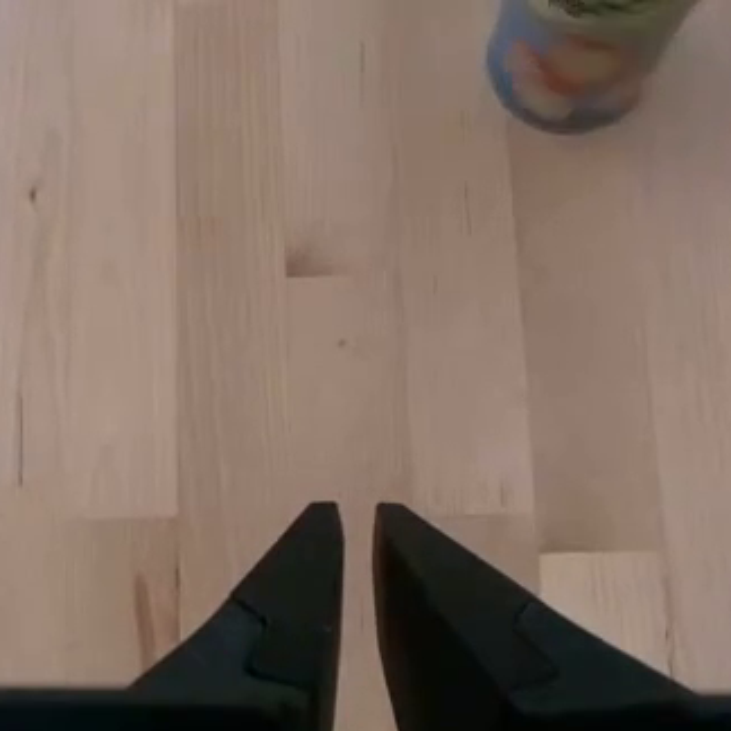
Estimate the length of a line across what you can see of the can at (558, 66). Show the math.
Real size ≈ 6.3 cm
Opposite edges: (488, 66), (653, 66)
Size in pixels = 653 - 488 = 165 px
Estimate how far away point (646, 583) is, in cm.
27.5
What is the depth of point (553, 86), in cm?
27.3
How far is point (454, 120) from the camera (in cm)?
30.6
